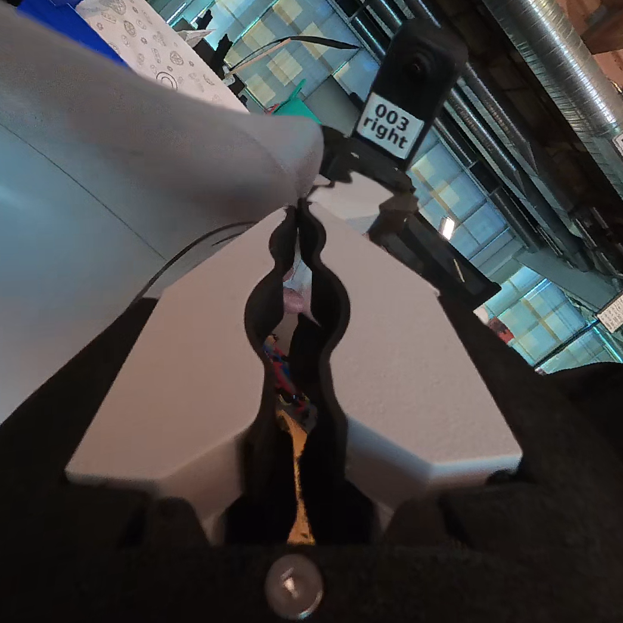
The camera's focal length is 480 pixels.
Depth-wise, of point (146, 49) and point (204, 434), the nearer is point (204, 434).
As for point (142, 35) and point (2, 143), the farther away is point (142, 35).
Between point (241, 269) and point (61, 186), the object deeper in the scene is point (61, 186).
